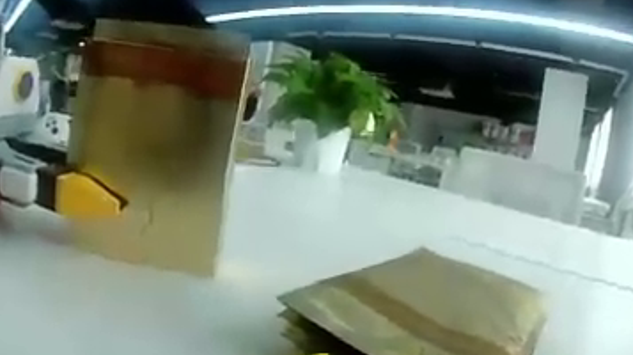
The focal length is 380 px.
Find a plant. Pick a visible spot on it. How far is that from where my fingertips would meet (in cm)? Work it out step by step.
Where the fingertips would meet: at (380, 334), depth ≈ 12.8 cm
Plant: at (330, 93), depth ≈ 90.3 cm
Forward = object depth - fingertip depth = 90.3 - 12.8 = 77.5 cm
Right of the fingertips ≈ -5.5 cm
Down from the fingertips ≈ -26.6 cm
Straight-line distance = √(forward² + right² + down²) = √(77.5² + (-5.5)² + (-26.6)²) = 82.1 cm
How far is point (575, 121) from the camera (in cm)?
456.3
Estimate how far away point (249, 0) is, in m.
4.65
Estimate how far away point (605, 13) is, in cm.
312.6
